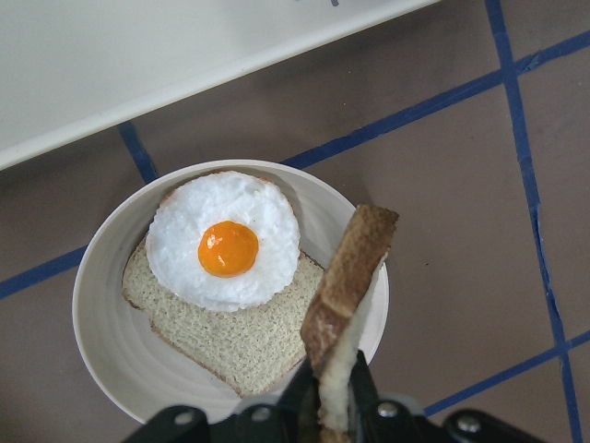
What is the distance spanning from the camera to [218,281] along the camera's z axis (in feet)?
0.86

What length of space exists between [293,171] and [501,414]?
0.967 feet

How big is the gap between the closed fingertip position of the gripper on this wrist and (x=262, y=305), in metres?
0.13

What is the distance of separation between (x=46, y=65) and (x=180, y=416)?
21.4cm

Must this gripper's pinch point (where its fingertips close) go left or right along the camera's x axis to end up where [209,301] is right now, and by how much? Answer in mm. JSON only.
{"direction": "left", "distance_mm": 68}

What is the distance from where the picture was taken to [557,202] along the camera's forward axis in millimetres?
324

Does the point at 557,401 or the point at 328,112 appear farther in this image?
the point at 557,401

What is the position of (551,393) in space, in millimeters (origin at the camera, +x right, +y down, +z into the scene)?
(224, 156, 377)

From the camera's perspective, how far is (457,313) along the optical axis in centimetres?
33.4

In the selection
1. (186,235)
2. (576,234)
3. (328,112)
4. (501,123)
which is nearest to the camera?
(186,235)

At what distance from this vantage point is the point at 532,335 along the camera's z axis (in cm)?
35.4

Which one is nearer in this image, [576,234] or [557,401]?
[576,234]

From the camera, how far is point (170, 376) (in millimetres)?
294

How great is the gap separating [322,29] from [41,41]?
0.16 m

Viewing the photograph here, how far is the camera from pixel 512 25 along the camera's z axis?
0.917ft

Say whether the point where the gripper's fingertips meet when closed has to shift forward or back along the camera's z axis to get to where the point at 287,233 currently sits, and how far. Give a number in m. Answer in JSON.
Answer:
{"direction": "forward", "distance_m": 0.103}

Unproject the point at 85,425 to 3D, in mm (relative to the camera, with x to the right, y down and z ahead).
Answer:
(-153, 147, 301)

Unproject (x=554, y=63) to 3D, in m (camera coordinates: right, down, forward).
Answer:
(0.175, -0.107, 0.292)

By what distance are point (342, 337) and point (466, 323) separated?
0.24 m

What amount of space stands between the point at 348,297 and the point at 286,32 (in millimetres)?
177

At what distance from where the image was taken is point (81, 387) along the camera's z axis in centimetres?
29.3

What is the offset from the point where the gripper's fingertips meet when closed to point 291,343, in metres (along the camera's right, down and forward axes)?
(-0.017, 0.026, 0.134)

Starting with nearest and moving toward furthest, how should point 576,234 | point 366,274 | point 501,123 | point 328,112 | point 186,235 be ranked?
point 366,274, point 186,235, point 328,112, point 501,123, point 576,234

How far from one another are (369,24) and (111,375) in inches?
10.75

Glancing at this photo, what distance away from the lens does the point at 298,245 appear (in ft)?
0.88

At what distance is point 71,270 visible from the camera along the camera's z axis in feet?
0.89
